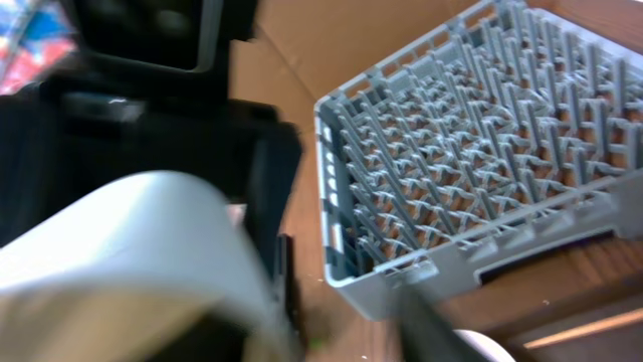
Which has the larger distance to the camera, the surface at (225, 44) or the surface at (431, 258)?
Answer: The surface at (431, 258) is further.
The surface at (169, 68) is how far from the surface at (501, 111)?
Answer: They're about 55.3 cm apart.
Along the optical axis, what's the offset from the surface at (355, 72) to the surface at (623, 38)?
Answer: -29.3 cm, approximately.
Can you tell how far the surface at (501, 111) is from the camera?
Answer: About 53.7 cm.
